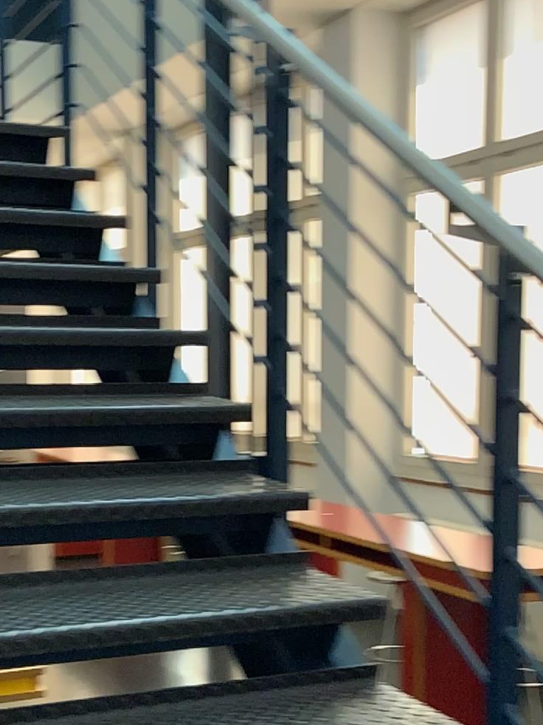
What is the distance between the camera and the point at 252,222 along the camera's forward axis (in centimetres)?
301

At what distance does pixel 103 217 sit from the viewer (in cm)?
389

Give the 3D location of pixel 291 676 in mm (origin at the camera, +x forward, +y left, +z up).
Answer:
(2204, -39, -596)

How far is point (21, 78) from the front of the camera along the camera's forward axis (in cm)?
442

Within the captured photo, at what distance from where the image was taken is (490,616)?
6.58ft

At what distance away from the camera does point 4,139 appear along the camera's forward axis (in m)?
4.14

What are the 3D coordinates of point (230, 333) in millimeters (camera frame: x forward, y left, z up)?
(3007, 103, 73)

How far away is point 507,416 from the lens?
198 centimetres

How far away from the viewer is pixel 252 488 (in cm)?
246

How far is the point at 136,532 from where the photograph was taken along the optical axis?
7.64 ft

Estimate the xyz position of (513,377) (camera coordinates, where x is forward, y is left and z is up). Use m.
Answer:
(2.00, -0.41, -0.03)

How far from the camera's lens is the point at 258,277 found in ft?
9.76
